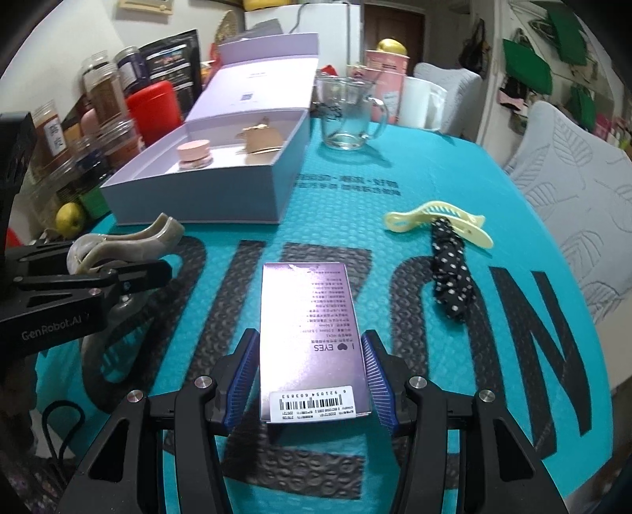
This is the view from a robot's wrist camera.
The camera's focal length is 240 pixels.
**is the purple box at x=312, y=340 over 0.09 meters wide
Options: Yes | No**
No

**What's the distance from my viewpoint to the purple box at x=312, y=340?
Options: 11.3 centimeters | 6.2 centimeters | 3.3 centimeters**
11.3 centimeters

